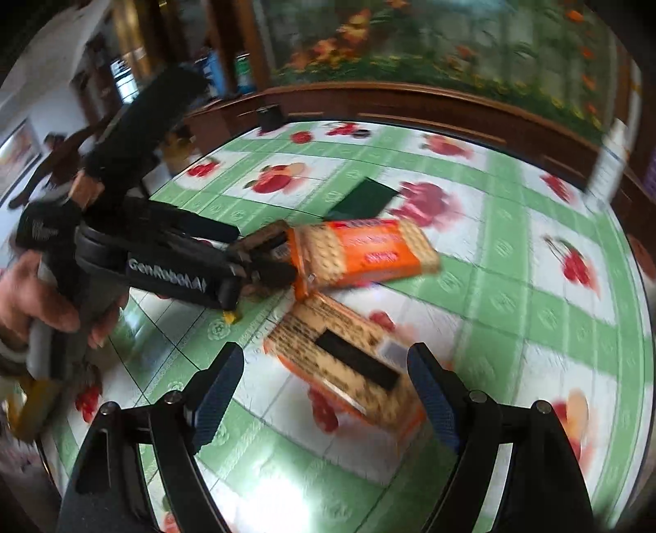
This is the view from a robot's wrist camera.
Can you tell me which is farther away, the orange cracker pack @ [369, 253] or the dark green pack @ [363, 197]?
=> dark green pack
Compute the norm of the vector from the orange cracker pack @ [369, 253] to the dark green pack @ [363, 197]. [cm] Number only.
=> 11.6
Could you estimate how far the orange-edged pack @ [349, 365] is from the camera? [cm] Number only.
=> 14.4
